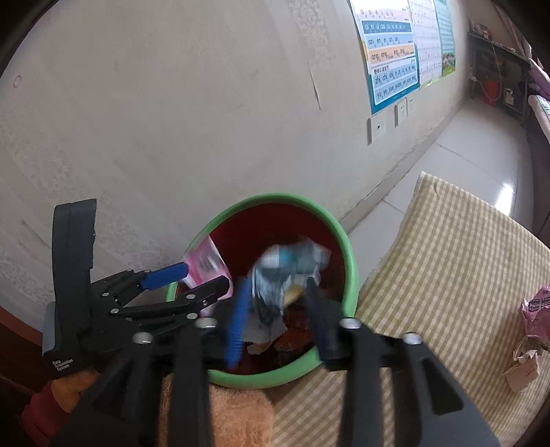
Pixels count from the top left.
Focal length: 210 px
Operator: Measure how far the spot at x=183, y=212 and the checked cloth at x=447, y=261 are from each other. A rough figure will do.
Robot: 0.42 meters
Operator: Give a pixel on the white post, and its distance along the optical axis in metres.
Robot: not found
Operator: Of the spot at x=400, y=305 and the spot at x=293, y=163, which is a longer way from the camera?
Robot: the spot at x=293, y=163
